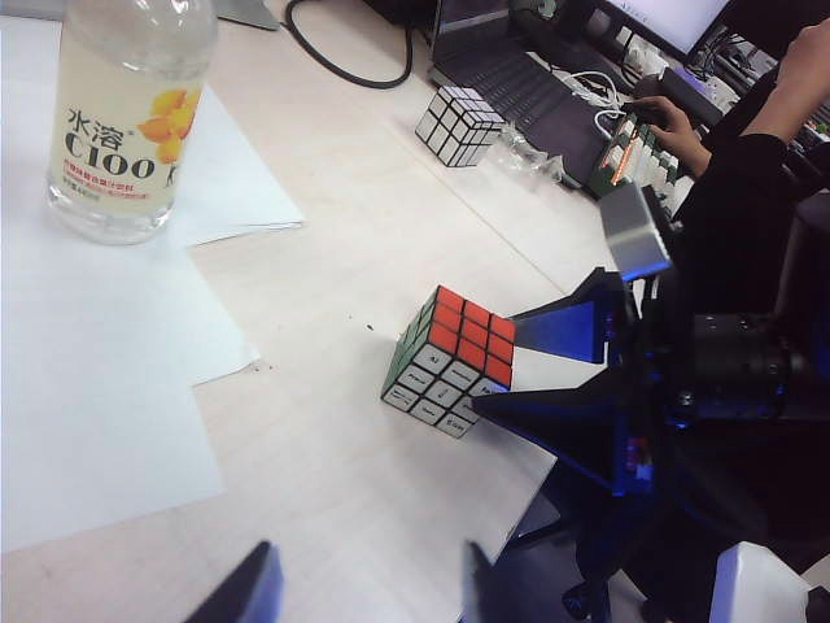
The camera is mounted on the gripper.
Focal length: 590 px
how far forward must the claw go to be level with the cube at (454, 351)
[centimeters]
approx. 21.0 centimeters

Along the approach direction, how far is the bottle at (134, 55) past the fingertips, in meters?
approx. 0.214 meters

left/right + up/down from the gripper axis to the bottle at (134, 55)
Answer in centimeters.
12.0 centimeters left and 5.3 centimeters up

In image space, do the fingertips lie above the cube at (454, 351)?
no

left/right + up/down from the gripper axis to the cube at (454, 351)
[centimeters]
2.3 centimeters right and 9.7 centimeters down

